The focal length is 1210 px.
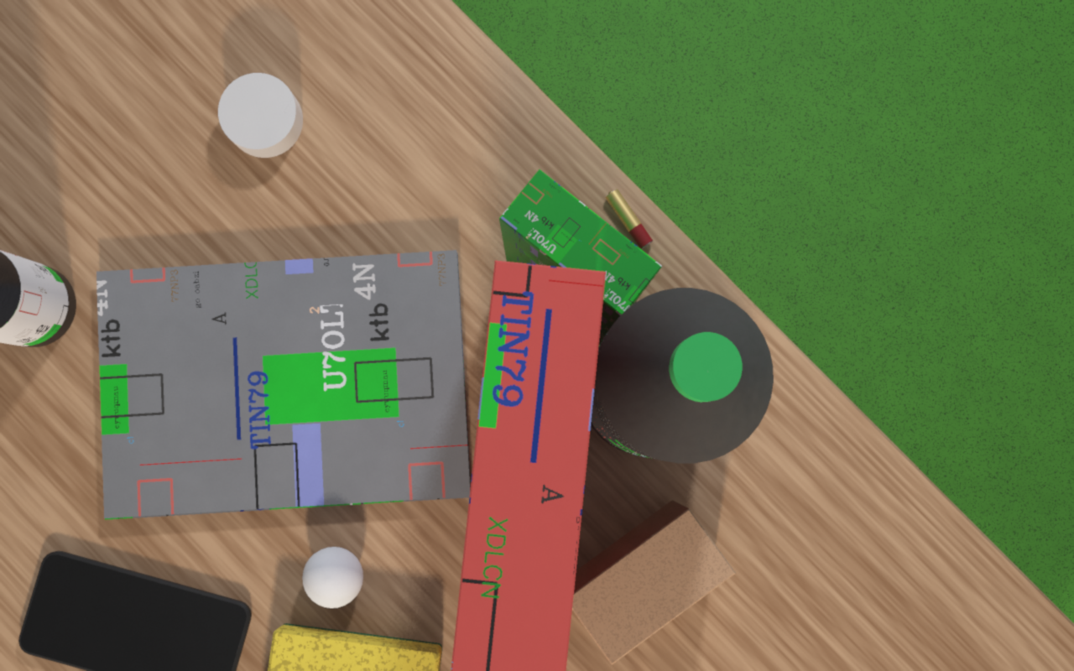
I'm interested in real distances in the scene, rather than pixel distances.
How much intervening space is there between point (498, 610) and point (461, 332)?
32.2 centimetres

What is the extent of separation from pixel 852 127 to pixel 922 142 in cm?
9.8

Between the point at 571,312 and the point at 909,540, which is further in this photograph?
the point at 909,540

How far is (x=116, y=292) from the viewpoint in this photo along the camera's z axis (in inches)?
32.63

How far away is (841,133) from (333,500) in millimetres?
1072

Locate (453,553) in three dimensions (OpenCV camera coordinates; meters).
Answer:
(-0.057, 0.149, 0.827)

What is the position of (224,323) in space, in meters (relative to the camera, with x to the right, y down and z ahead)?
(-0.213, -0.008, 0.827)

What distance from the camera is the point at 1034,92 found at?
165.6 centimetres

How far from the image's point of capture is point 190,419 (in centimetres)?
82.2

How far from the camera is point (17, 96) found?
2.797 feet

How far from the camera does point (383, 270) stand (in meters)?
0.830

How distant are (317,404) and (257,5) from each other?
0.287m

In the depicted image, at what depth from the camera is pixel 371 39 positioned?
2.808ft

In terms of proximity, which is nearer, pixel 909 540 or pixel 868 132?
pixel 909 540

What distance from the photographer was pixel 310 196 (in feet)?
2.779

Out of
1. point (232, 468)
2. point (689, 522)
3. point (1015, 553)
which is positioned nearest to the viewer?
point (689, 522)

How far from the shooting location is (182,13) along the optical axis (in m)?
0.857
